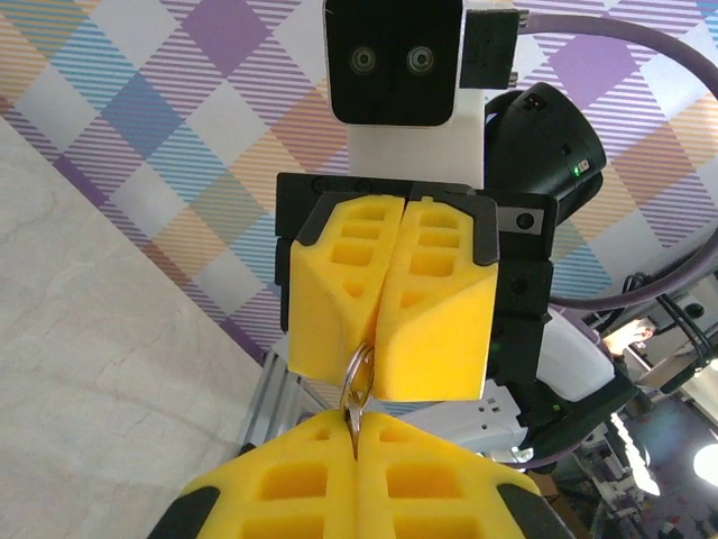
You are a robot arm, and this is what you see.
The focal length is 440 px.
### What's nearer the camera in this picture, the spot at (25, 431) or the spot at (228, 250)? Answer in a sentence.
Measured from the camera, the closer of the spot at (25, 431) and the spot at (228, 250) is the spot at (25, 431).

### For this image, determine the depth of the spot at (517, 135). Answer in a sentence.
The distance from the camera to the spot at (517, 135) is 21 cm.

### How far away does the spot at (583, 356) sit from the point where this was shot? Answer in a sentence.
In camera coordinates, the spot at (583, 356) has a depth of 37 cm.

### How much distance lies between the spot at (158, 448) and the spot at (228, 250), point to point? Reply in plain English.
Straight-line distance, the spot at (158, 448) to the spot at (228, 250): 33 cm.

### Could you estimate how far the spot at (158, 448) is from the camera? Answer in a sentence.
Judging by eye, the spot at (158, 448) is 46 cm from the camera.

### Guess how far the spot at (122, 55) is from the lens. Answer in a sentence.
Measured from the camera, the spot at (122, 55) is 60 cm away.

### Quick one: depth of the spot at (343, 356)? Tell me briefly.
The spot at (343, 356) is at a depth of 9 cm.

